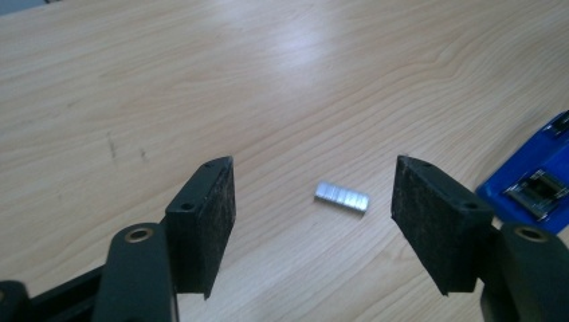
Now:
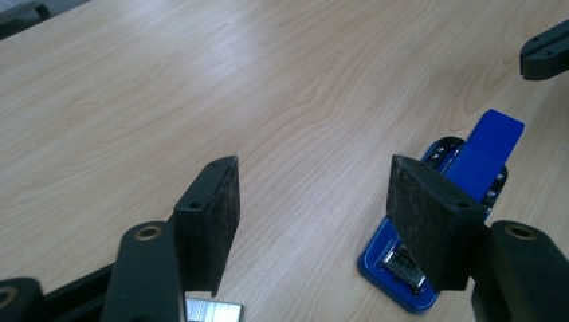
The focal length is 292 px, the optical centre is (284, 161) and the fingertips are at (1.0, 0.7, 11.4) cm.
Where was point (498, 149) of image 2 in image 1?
out of view
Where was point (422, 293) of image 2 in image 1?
[546, 221]
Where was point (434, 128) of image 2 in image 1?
[560, 102]
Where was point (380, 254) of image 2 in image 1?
[504, 184]
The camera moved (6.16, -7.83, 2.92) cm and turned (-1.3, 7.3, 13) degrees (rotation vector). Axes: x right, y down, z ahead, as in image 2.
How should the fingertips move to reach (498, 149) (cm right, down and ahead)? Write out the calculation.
Match in image 1: out of view, so can't triangulate
Depth by eye ≈ 17.4 cm
Right of the camera = (x - centre x) · depth / focal length = (498 - 284) · 17.4 / 292 = 12.8 cm
Down from the camera = (y - centre y) · depth / focal length = (149 - 161) · 17.4 / 292 = -0.7 cm
Offset = (right, down, depth) - fingertips = (12.8, -0.7, 17.4) - (1.0, 0.7, 11.4) = (11.8, -1.4, 6.0) cm
Between the fingers? no
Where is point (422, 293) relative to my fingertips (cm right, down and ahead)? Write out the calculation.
Match in image 1: (546, 221)
Lens distortion: small
With the camera's turn undone = (546, 221) rotated by (1.3, -7.3, -13) degrees = (490, 158)
Shift in y = 158 - 293 = -135 px
Pixels from centre = 158 - 161 = -3 px
Depth = (focal length · move down - pixels from centre · move ahead) / shift = (292 · (-7.83) - (-3) · 2.92) / (-135) = (-2286.36 - (-8.76)) / (-135) = -2277.6 / (-135) = 16.9 cm
Right of the camera = (x - centre x) · depth / focal length = (422 - 284) · 16.9 / 292 = 8.0 cm
Down from the camera = (y - centre y) · depth / focal length = (293 - 161) · 16.9 / 292 = 7.6 cm
Offset = (right, down, depth) - fingertips = (8.0, 7.6, 16.9) - (1.0, 0.7, 11.4) = (7.0, 6.9, 5.5) cm
Between the fingers? no
